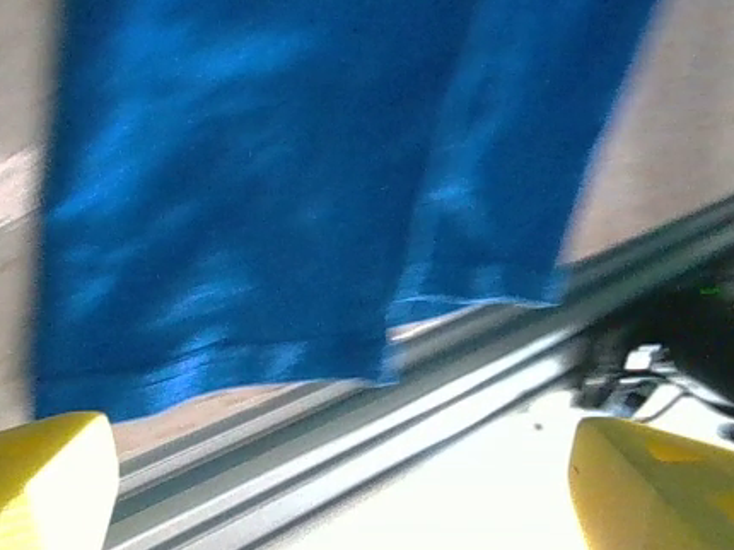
Along where the gripper points, the separation between its tips and the cloth at (355, 17) is 130 mm.
Getting the TCP in line with the cloth at (355, 17) takes 4 mm right and 33 mm up.
